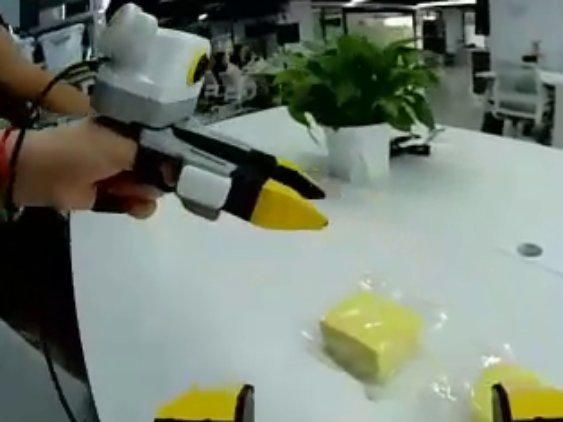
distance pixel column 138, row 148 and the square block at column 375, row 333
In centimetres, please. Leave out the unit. 27.4
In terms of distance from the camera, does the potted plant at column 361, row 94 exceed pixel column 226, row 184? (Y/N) Y
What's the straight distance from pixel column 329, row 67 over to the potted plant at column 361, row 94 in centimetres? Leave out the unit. 8.9
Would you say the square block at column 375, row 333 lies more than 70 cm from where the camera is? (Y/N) N
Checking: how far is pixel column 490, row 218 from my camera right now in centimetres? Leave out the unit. 59.3
